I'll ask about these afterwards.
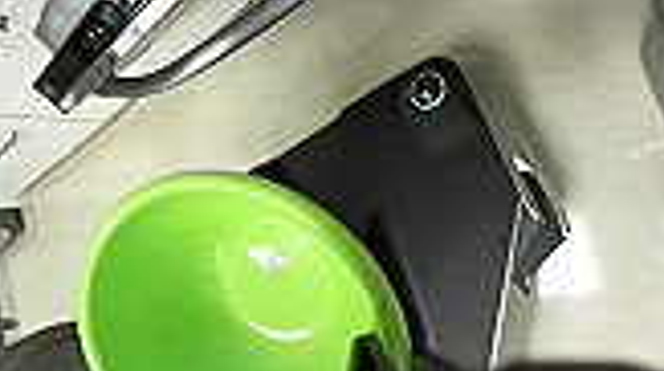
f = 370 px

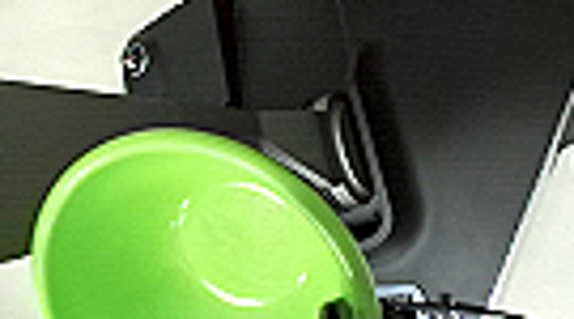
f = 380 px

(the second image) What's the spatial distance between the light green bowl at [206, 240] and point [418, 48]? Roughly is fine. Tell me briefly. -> Just about 0.32 m.
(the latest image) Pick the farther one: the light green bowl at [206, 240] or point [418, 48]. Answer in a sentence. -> Point [418, 48] lies farther out.
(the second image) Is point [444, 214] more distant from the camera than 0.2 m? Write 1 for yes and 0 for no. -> 1
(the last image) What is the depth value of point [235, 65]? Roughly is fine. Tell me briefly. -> Around 0.58 m.
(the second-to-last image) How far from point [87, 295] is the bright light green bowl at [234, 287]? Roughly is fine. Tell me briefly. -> Estimated: 0.06 m.
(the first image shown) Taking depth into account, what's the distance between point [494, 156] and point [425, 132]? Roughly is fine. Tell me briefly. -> Straight line: 0.10 m.
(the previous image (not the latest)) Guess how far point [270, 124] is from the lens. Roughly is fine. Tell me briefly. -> Maybe 1.10 m.
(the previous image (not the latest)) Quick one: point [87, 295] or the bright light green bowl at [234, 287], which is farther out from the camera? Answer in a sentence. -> I think the bright light green bowl at [234, 287].
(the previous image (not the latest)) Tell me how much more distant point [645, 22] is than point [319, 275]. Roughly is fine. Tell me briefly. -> About 0.46 m further away.
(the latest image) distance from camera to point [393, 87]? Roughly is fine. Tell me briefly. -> Looks like 0.41 m.
